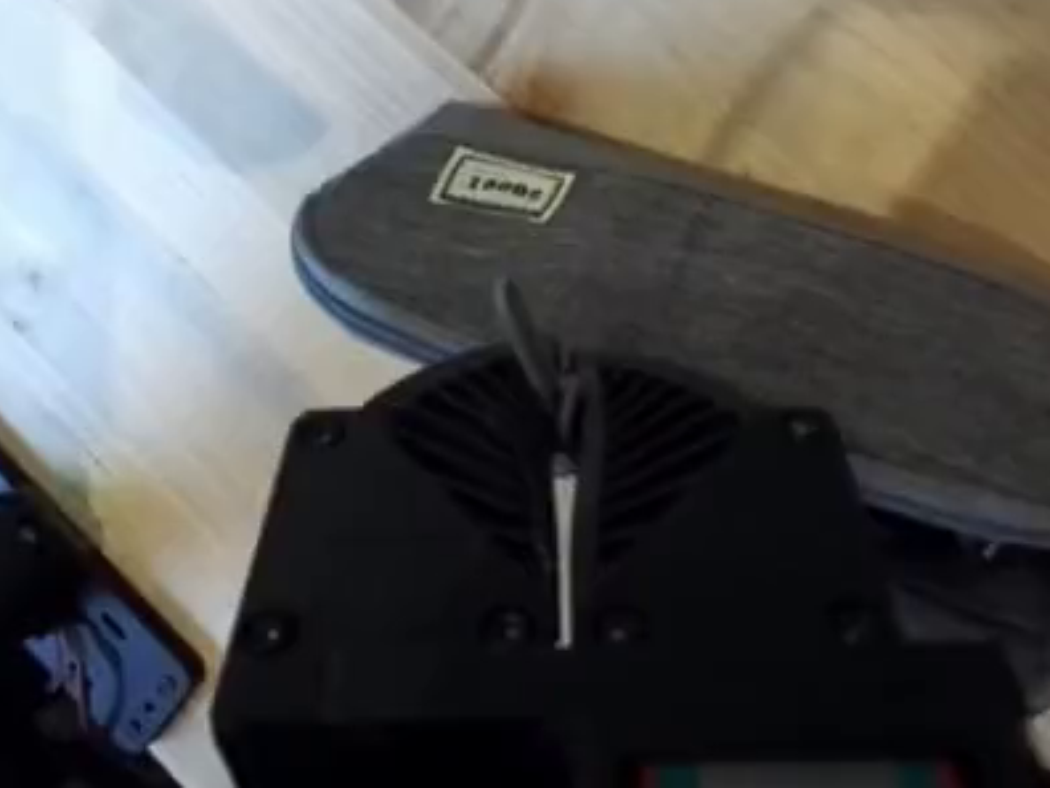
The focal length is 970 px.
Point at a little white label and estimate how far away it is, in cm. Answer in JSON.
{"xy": [486, 181], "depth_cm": 26.6}
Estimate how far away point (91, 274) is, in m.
0.403
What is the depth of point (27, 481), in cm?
44.6
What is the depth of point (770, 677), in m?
0.100
